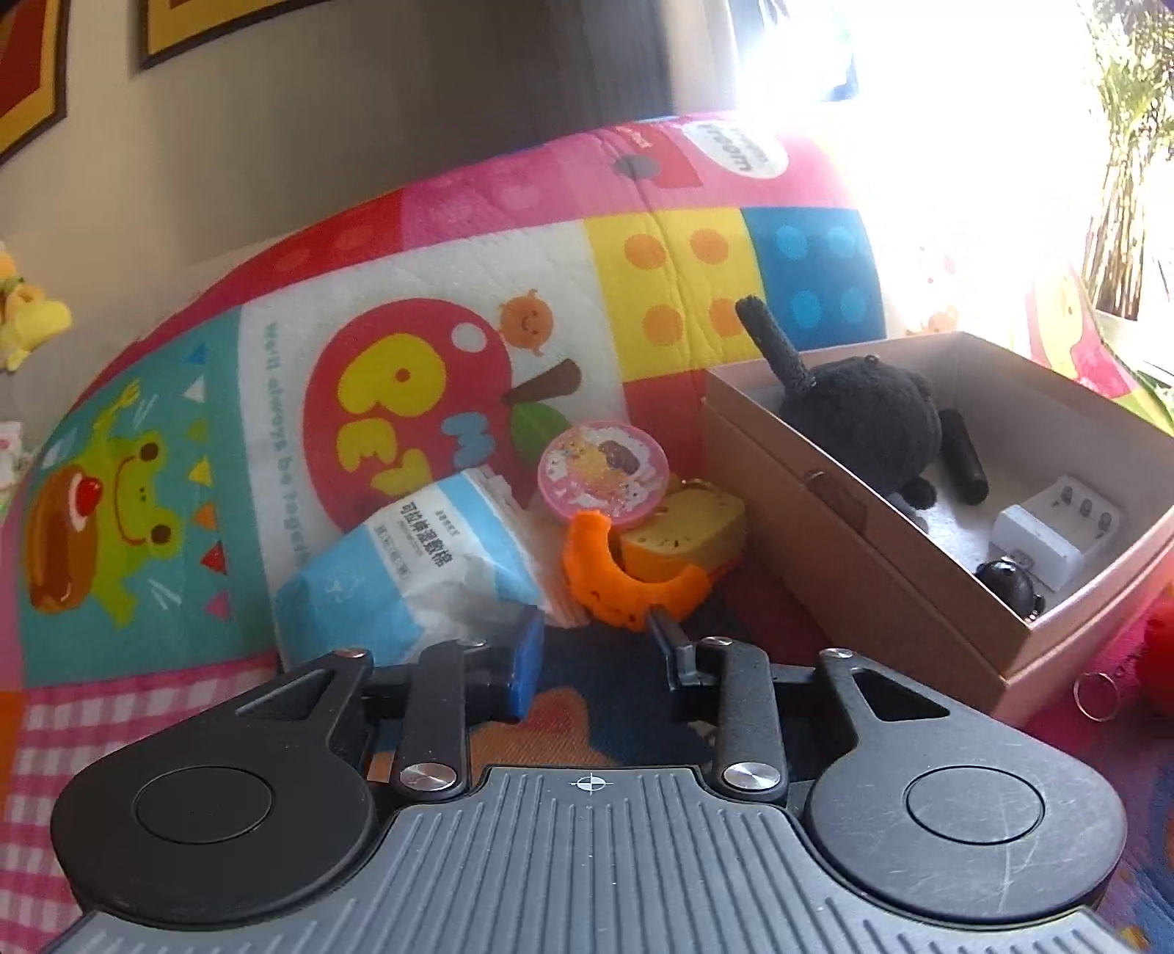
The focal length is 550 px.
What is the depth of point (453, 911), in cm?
3.9
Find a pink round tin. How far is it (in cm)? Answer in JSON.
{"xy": [603, 477], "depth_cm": 22.9}
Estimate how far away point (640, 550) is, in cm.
20.7
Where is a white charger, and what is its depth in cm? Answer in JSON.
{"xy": [1049, 536], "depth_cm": 18.0}
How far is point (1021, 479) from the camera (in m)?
0.25
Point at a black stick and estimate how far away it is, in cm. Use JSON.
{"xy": [965, 462], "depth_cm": 25.1}
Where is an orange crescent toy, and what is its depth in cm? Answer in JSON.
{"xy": [624, 587], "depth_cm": 19.5}
